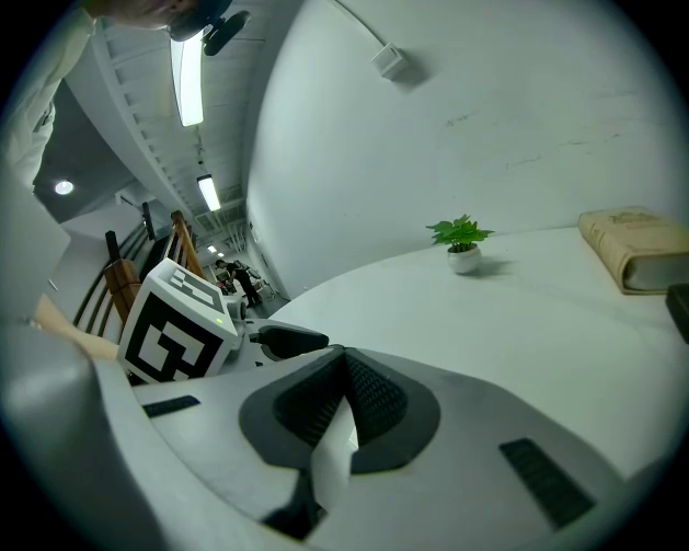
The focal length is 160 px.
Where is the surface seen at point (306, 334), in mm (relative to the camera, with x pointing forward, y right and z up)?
(201, -49, -75)

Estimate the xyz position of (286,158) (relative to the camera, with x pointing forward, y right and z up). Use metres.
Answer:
(0.991, -0.418, 0.835)

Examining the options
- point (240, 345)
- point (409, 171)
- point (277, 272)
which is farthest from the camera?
point (277, 272)

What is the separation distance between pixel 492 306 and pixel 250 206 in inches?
136.54

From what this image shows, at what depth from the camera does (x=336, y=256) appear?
3.530ft

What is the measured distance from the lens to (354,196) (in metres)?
0.701

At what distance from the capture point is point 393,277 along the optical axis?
1.275ft

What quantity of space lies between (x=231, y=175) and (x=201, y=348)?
3.468 m

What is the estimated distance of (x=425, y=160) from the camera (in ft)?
1.302

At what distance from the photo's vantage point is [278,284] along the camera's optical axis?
371.2cm

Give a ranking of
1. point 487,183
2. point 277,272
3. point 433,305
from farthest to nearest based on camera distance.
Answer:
point 277,272
point 487,183
point 433,305

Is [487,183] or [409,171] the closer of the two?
[487,183]

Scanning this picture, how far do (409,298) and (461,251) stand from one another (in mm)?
124

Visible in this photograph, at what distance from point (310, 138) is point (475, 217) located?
86.7cm

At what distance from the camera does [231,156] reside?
1.827 meters

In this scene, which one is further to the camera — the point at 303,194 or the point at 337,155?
the point at 303,194

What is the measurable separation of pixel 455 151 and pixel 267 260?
3723 millimetres

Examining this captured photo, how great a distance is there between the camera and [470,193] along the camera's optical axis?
349 millimetres

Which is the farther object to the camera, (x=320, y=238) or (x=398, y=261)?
(x=320, y=238)

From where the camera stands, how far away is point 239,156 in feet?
6.311

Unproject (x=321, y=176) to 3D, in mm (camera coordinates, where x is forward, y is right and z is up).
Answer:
(805, -126, 533)

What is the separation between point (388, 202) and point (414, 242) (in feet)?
0.595

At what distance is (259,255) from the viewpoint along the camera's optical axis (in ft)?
13.114
